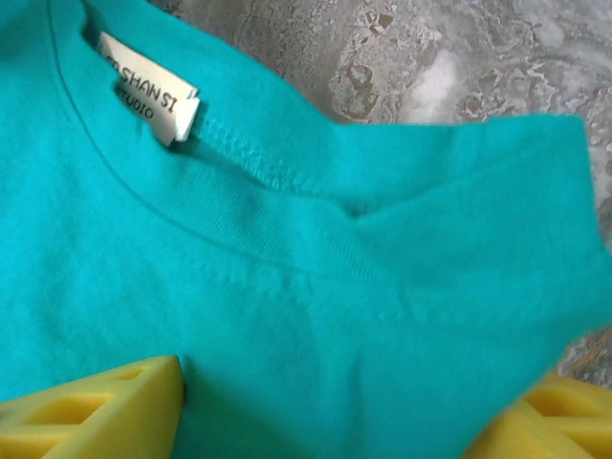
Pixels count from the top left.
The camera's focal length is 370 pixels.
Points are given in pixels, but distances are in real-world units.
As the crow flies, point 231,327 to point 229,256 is 1.7 cm.
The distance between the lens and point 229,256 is 9.1 cm.
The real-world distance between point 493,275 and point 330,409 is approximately 4.9 cm.
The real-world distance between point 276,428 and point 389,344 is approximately 3.1 cm.
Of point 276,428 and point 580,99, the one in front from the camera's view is point 276,428.
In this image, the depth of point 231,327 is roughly 8.7 cm.
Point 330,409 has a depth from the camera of 8.0 cm.
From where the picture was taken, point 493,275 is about 8.8 cm away.
